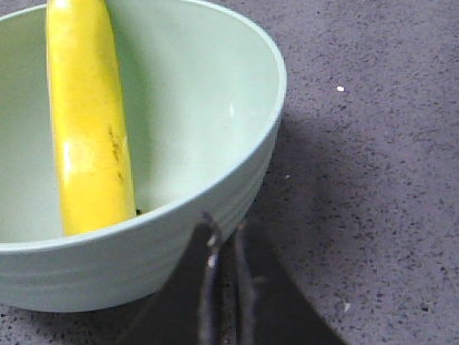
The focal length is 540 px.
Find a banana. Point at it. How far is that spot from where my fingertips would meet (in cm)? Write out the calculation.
Where the fingertips would meet: at (222, 260), depth ≈ 11.7 cm
Banana: at (93, 163), depth ≈ 27.1 cm
Ahead = object depth − fingertip depth = 27.1 − 11.7 = 15.4 cm
Right of the fingertips ≈ -6.4 cm
Down from the fingertips ≈ -0.6 cm
Total distance = √(ahead² + right² + down²) = √(15.4² + (-6.4)² + (-0.6)²) = 16.7 cm
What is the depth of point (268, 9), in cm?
51.4
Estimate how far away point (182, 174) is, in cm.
32.5
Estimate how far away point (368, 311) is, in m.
0.26
